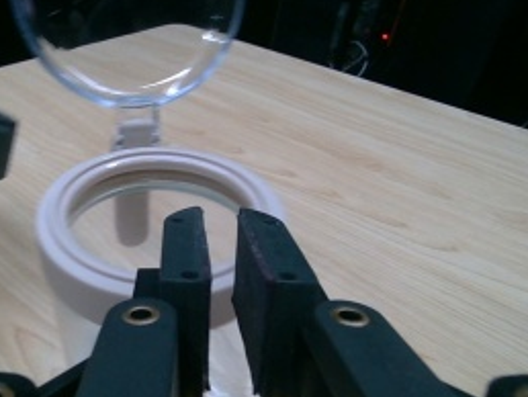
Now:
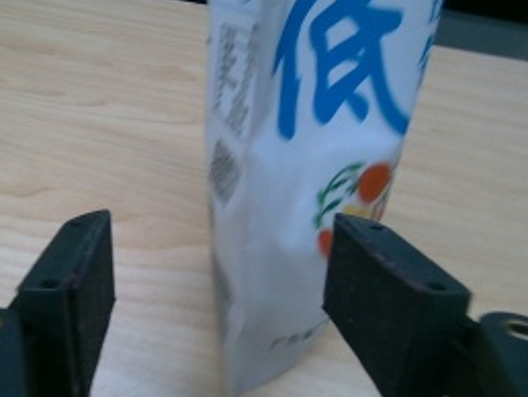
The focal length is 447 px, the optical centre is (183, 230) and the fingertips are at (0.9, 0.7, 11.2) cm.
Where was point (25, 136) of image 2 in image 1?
[378, 274]
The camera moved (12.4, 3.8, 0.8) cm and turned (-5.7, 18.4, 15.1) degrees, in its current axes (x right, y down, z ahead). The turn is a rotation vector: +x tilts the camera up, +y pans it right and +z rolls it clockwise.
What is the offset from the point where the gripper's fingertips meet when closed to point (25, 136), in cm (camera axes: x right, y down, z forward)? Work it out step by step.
Match in image 1: (378, 274)
Lens distortion: small
With the camera's turn undone = (378, 274) rotated by (5.7, -18.4, -15.1) degrees = (223, 198)
Shift in x = 223 − 25 = 198 px
Pixels from centre = 223 − 183 = 40 px
Depth = (focal length × move right − pixels from centre × move ahead) / shift = (447 × 12.4 − 40 × 0.8) / 198 = (5542.8 − 32) / 198 = 5510.8 / 198 = 27.8 cm
Right of the camera = (x − centre x) × depth / focal length = (25 − 183) × 27.8 / 447 = -9.8 cm
Down from the camera = (y − centre y) × depth / focal length = (136 − 230) × 27.8 / 447 = -5.8 cm
From the fingertips = (right, down, depth) − fingertips = (-9.8, -5.8, 27.8) − (0.9, 0.7, 11.2) = (-10.7, -6.5, 16.6) cm
Between the fingers? no
